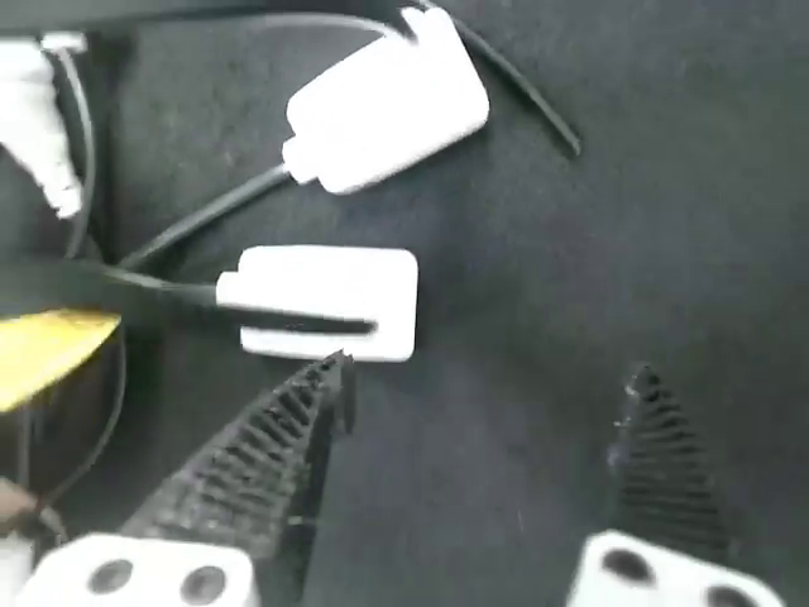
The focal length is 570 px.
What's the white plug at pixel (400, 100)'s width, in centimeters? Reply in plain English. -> Width-wise, the white plug at pixel (400, 100) comes in at 3.3 cm.
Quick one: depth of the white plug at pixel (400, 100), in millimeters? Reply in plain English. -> The distance between the lens and the white plug at pixel (400, 100) is 154 mm.
